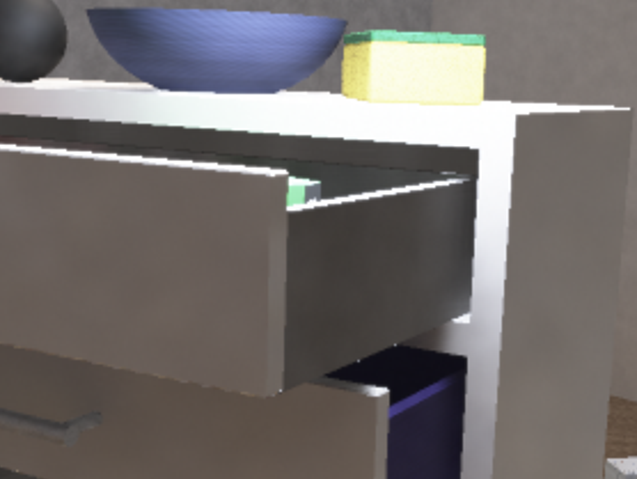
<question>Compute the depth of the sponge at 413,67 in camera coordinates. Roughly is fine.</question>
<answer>64 centimeters or so.</answer>
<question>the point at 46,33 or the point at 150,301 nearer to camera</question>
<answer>The closer one is the point at 150,301.</answer>
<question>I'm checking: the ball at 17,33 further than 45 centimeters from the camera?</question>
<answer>yes</answer>
